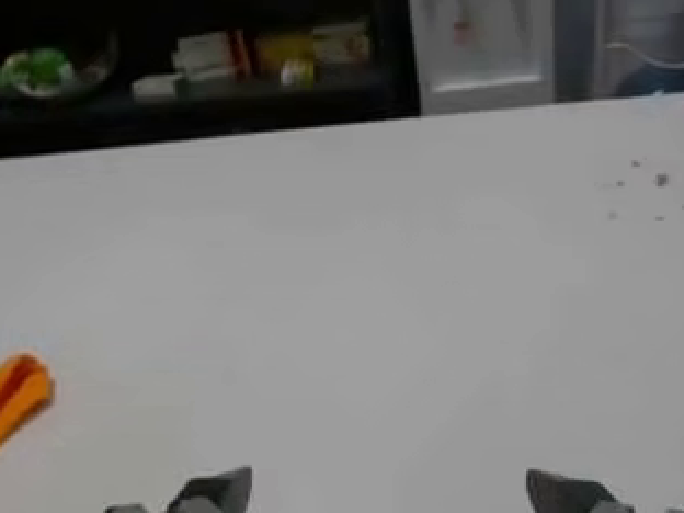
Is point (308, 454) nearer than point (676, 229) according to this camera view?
Yes

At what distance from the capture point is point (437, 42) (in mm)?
1599

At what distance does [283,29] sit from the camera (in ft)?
6.441

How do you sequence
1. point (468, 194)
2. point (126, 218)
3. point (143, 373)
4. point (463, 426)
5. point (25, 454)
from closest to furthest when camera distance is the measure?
point (463, 426), point (25, 454), point (143, 373), point (468, 194), point (126, 218)

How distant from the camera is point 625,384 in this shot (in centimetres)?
36.1

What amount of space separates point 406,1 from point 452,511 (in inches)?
64.10

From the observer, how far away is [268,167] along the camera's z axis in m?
0.657

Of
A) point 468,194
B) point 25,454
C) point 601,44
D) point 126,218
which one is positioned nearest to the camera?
point 25,454

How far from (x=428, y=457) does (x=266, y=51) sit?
1736 millimetres

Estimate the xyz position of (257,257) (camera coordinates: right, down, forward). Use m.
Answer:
(-0.061, 0.002, 0.532)

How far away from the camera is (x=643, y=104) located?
0.626 meters

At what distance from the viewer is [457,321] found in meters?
0.429

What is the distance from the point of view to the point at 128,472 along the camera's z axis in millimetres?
372

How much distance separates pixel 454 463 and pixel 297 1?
178.0 centimetres

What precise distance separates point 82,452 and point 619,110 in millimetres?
503

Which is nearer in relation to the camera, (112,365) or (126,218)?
(112,365)

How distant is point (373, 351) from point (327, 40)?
61.99 inches

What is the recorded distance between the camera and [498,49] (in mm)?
1590

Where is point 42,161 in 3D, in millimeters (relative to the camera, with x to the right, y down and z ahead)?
(-313, -98, 774)

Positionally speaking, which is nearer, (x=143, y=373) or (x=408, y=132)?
(x=143, y=373)

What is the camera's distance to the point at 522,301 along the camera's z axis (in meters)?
0.434

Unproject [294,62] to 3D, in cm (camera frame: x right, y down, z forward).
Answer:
(-11.8, -48.3, 187.7)

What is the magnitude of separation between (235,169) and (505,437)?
400 mm
